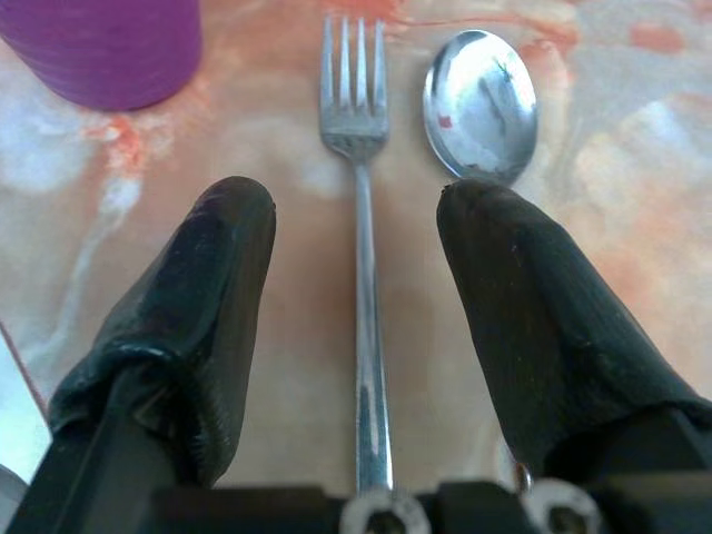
Between pixel (259,72) and the fork at (363,255), the one that lies farther from the camera is pixel (259,72).
Along the camera's viewing axis, the cup at (106,45) is 4.6 inches out.
Seen from the camera, pixel (643,273) lies at a depth of 5.5 inches.
Of pixel (261,490) and the spoon at (482,104), the one nearer the lens is pixel (261,490).
